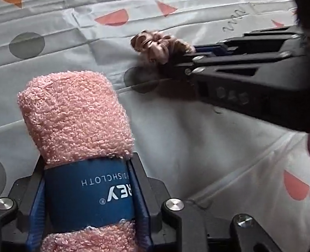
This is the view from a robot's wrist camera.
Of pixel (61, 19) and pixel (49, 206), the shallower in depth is pixel (49, 206).
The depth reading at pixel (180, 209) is eighty-two millimetres.
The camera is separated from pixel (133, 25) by two hundred seventeen millimetres.
